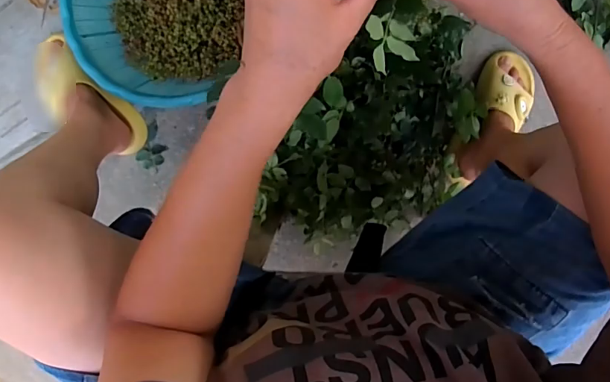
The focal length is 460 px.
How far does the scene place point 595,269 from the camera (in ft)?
1.118

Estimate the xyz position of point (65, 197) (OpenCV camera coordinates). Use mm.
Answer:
(-221, 3, 386)

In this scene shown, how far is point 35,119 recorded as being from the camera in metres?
0.742

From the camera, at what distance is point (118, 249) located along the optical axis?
15.36 inches

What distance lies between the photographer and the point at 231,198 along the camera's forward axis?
312 millimetres

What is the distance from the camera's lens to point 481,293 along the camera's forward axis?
1.327 feet

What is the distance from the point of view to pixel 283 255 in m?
0.894

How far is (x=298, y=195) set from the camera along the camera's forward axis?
775mm

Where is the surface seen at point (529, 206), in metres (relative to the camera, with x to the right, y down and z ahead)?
(0.213, 0.012, 0.401)

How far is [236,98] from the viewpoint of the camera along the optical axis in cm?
28.6

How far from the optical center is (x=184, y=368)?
282mm

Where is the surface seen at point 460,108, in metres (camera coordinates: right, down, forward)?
(0.258, -0.139, 0.726)
